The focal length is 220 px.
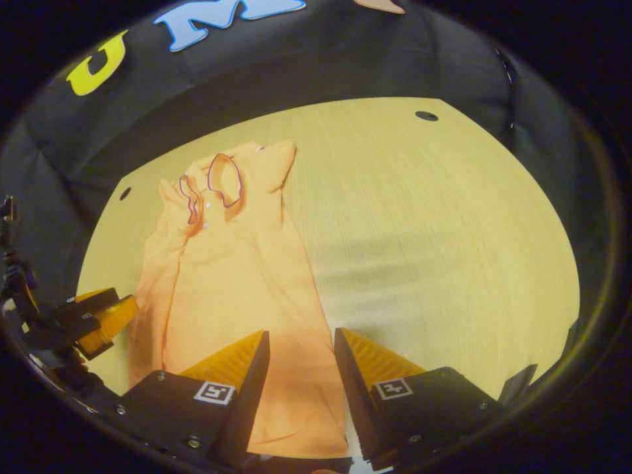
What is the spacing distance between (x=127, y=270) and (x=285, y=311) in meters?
0.316

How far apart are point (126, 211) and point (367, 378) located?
61.2 centimetres

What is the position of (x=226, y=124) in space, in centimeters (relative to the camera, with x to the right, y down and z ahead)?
(-24.9, -37.5, 48.9)

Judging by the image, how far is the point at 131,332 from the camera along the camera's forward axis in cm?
18.4

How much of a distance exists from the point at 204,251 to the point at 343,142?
306 mm

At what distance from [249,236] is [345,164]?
18.9cm

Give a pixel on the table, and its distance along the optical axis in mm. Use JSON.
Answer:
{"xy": [436, 231], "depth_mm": 215}

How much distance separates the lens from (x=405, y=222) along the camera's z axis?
9.00 inches

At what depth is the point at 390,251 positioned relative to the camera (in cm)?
21.2

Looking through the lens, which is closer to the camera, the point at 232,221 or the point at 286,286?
the point at 286,286

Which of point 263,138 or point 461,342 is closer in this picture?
point 461,342

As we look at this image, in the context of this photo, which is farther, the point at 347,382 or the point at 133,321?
the point at 133,321

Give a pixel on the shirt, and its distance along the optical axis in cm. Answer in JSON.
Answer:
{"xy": [244, 282], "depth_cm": 21.5}

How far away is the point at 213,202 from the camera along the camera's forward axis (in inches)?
12.04

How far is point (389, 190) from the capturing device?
0.850 ft

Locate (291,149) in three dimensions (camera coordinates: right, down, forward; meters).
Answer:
(-0.041, -0.177, 0.342)

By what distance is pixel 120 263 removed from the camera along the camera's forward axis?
0.275m

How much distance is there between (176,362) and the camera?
0.538 feet

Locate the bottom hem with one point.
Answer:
(297, 453)

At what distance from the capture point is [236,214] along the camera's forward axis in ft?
0.905
